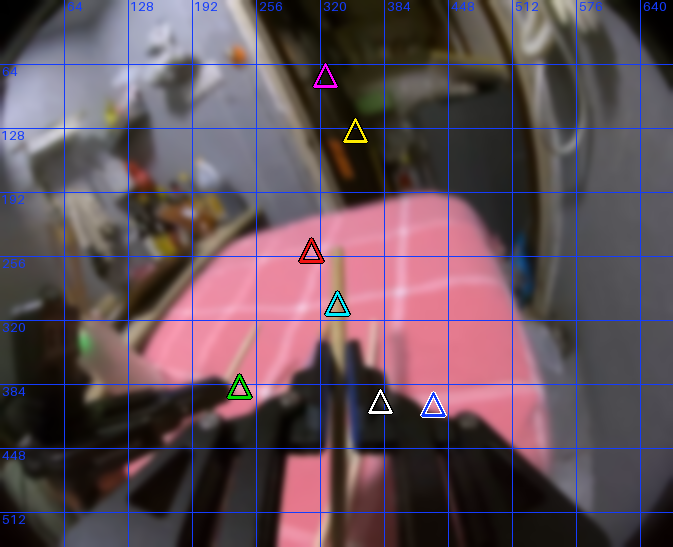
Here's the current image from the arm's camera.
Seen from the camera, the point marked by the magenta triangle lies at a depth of 1125 millimetres.
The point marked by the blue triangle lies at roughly 145 millimetres from the camera.
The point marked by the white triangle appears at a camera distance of 78 millimetres.
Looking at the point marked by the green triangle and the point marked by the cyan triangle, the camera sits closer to the point marked by the cyan triangle.
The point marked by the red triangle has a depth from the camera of 359 millimetres.
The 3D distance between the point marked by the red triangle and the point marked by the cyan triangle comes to 229 millimetres.
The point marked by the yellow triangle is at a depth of 1345 millimetres.
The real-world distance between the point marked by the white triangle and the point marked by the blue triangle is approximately 92 millimetres.
